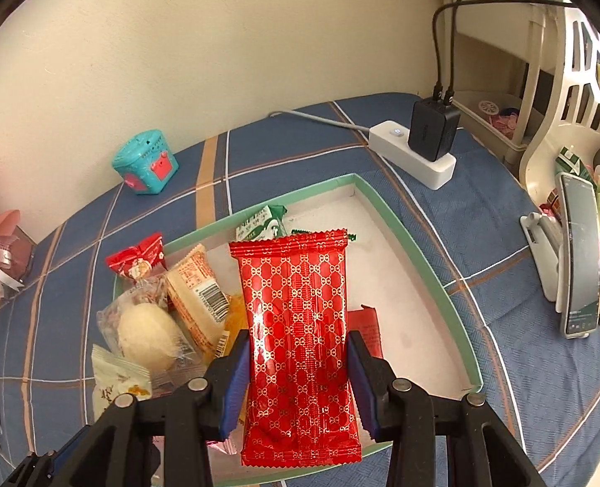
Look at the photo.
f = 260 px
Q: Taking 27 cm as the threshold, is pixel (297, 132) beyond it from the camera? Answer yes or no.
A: yes
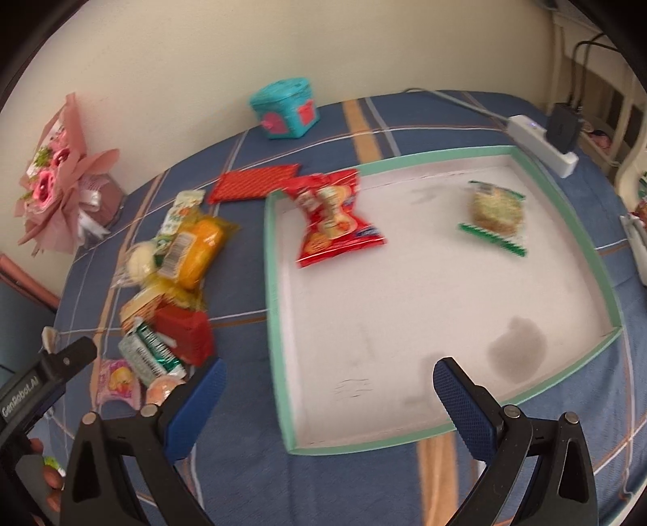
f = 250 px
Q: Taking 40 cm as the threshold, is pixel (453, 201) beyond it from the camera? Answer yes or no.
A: no
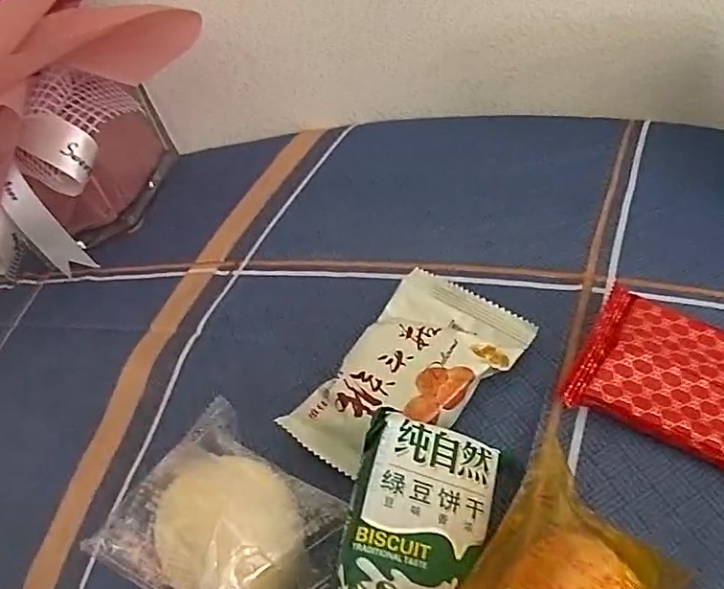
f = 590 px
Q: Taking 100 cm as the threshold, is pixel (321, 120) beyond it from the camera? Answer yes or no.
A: no
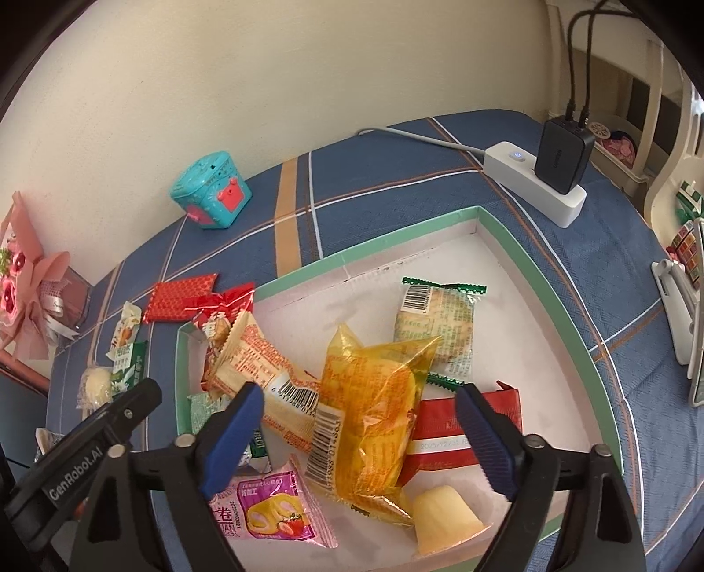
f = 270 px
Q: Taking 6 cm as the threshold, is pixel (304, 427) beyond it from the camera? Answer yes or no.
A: yes
